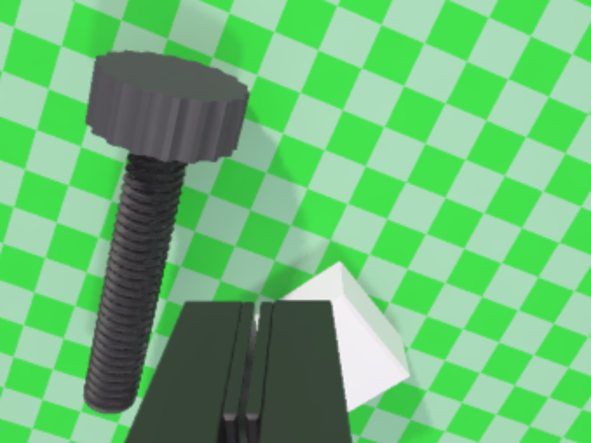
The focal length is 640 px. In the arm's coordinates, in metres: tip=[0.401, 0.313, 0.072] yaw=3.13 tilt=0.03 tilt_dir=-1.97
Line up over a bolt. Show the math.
Bolt: pixel (161, 126)
Going straight down, the gripper lands at: (285, 124)
Gap right in the image ~ -0.033 m
Gap up in the image ~ 0.015 m
Image right, in the arm's axes = (cos(yaw), sin(yaw)) = (cos(3.13), sin(3.13)) = (-1.000, 0.012)
Image up, in the arm's axes = (-sin(yaw), cos(yaw)) = (-0.012, -1.000)
Move = gap right * image right + gap up * image up = -0.033 * (-1.000, 0.012) + 0.015 * (-0.012, -1.000) = (0.033, -0.015) m
New position = tip + move = (0.401, 0.313) + (0.033, -0.015) = (0.434, 0.298) m
Length of the move = sqrt(0.033**2 + (-0.015)**2) = 0.036 m
Lined up before moving (within 0.02 m)? 0.036 >= 0.02, so no
